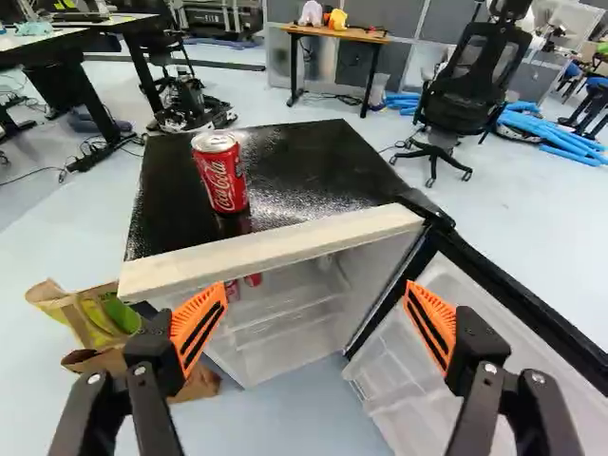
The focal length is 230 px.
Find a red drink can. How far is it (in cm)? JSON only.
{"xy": [220, 175], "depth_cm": 29.9}
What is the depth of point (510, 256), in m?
1.40
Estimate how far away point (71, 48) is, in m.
1.25
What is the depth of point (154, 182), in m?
0.38
